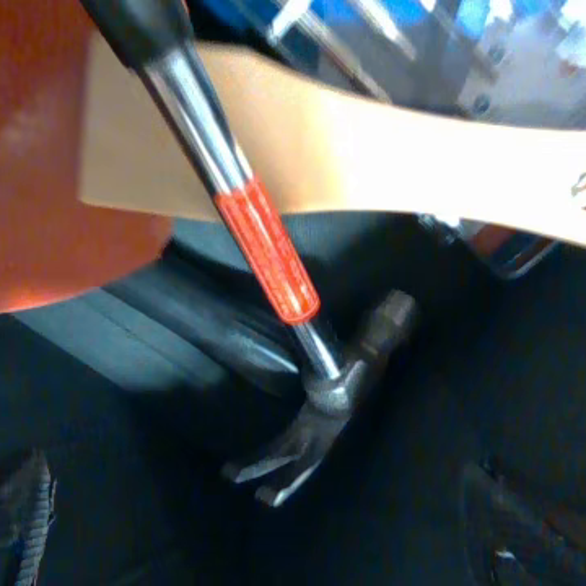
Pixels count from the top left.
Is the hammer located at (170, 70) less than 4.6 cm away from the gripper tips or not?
No

